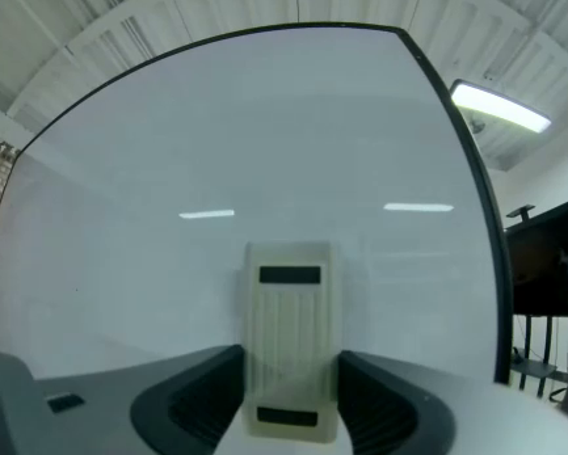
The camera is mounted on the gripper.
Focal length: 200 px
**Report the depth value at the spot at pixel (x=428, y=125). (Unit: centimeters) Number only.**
16.3

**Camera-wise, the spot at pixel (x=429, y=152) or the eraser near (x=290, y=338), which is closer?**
eraser near (x=290, y=338)

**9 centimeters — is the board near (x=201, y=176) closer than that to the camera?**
No

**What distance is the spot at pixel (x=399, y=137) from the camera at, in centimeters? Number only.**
16.3

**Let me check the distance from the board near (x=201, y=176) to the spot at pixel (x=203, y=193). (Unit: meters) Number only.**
0.020

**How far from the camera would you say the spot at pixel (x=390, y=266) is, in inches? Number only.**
5.2

